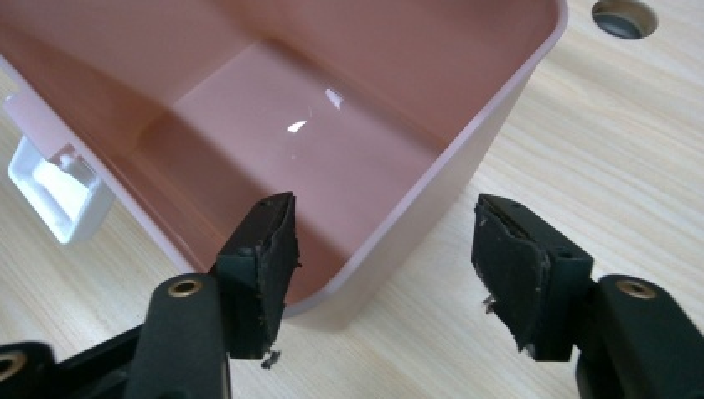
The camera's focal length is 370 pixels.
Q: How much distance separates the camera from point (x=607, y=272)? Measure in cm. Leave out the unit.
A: 21
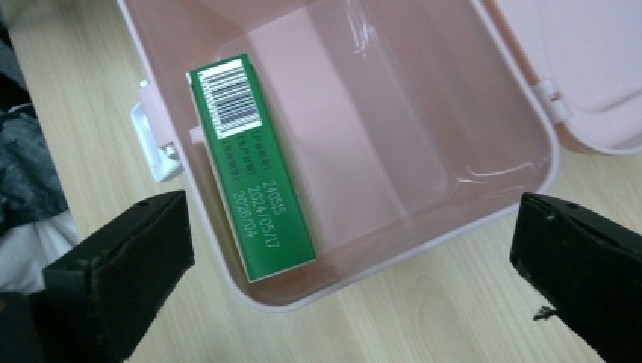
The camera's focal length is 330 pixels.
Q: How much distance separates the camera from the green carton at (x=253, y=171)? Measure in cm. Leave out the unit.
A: 13
